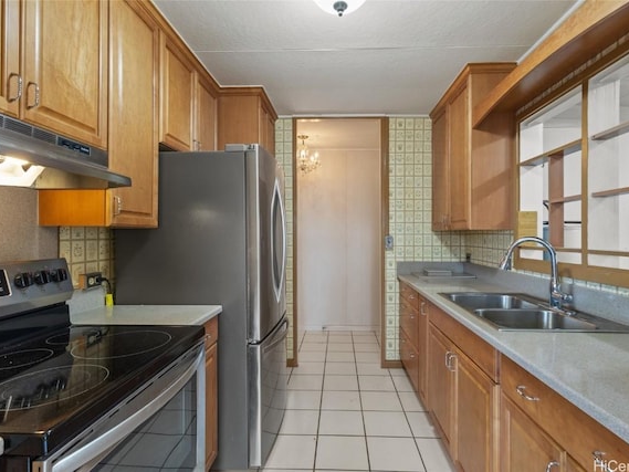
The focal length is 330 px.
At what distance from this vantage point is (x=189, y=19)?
69.9 inches

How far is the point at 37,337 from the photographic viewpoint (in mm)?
1330

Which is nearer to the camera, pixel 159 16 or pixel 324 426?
pixel 159 16

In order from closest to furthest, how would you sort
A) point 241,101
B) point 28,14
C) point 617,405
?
point 617,405 → point 28,14 → point 241,101

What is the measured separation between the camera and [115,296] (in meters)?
1.87

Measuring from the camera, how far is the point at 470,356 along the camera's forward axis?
1460 millimetres

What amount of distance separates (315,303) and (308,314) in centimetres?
17

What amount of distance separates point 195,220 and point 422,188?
2209mm

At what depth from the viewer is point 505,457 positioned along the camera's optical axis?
3.78ft

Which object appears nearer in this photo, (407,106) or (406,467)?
(406,467)

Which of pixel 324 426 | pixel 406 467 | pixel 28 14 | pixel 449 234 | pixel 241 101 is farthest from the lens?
pixel 449 234

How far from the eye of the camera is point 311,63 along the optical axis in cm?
219

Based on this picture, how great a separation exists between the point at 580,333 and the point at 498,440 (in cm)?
51

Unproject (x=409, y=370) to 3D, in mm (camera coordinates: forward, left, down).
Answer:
(2754, -802, 1132)

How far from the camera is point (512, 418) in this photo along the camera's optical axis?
44.2 inches

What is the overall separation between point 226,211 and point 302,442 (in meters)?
1.47

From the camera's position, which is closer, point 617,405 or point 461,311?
point 617,405

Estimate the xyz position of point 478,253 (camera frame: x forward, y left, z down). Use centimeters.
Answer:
(284, -143, 16)

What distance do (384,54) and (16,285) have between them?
2161 mm

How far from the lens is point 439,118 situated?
2.88 metres

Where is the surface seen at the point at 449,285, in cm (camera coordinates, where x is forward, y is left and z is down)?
(241, -100, 37)

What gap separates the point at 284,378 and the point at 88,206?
1553mm

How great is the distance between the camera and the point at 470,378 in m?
1.45
